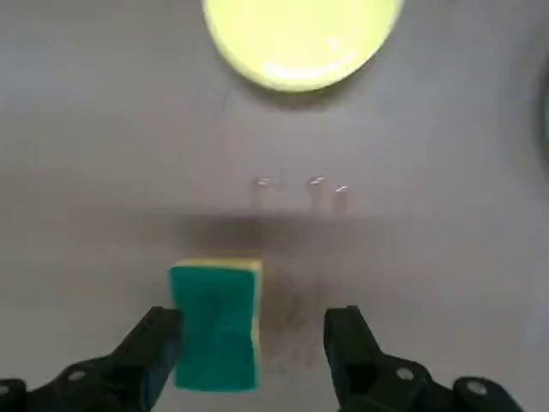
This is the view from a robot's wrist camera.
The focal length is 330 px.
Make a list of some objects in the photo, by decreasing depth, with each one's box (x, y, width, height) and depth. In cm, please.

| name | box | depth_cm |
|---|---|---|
| green object | [170, 265, 89, 126] | 24.2 |
| yellow plate | [203, 0, 199, 91] | 23.9 |

